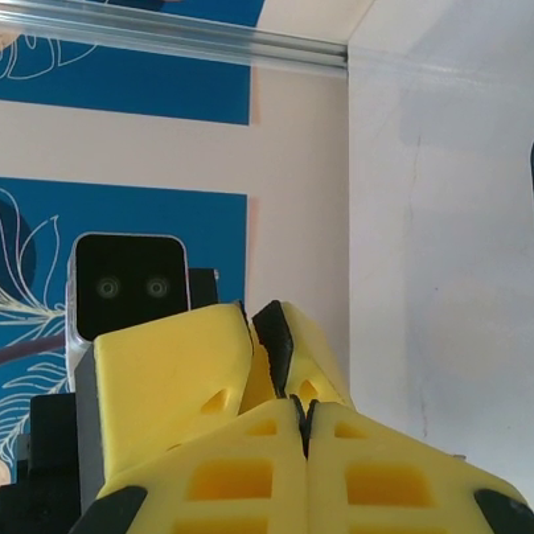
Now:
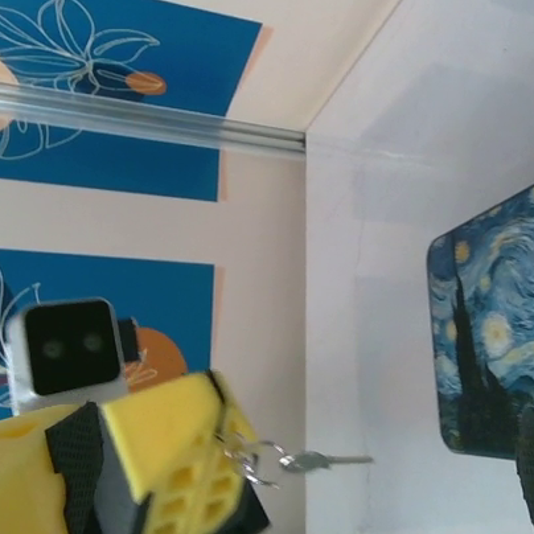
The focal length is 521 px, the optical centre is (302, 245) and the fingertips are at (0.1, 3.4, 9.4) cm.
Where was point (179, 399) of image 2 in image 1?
[193, 335]
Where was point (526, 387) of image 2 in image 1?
out of view
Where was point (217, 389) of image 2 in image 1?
[247, 324]
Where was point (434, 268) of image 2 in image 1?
out of view
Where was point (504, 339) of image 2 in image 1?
out of view
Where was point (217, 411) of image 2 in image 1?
[246, 357]
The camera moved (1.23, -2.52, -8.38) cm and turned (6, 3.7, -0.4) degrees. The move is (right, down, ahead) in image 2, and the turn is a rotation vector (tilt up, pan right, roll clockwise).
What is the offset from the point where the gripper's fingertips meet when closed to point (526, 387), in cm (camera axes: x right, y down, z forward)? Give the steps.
In image 1: out of view, so can't triangulate
Depth by eye ≈ 24.7 cm
Right of the camera = (x - centre x) · depth / focal length = (526 - 302) · 24.7 / 521 = 10.6 cm
Down from the camera = (y - centre y) · depth / focal length = (387 - 245) · 24.7 / 521 = 6.7 cm
Offset = (right, down, depth) - fingertips = (10.6, 6.7, 24.7) - (0.1, 3.4, 9.4) = (10.5, 3.3, 15.3) cm
Between the fingers? no
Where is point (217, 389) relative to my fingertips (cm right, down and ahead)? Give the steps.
In image 1: (247, 324)
Lens distortion: small
With the camera's turn undone = (247, 324) rotated by (-6, -3.7, 0.4) degrees = (210, 381)
Shift in y = 381 - 389 = -8 px, too small to triangulate
Depth by eye ≈ 17.3 cm
Right of the camera = (x - centre x) · depth / focal length = (217 - 302) · 17.3 / 521 = -2.8 cm
Down from the camera = (y - centre y) · depth / focal length = (389 - 245) · 17.3 / 521 = 4.8 cm
Offset = (right, down, depth) - fingertips = (-2.8, 4.8, 17.3) - (0.1, 3.4, 9.4) = (-2.9, 1.4, 7.9) cm
Between the fingers? no
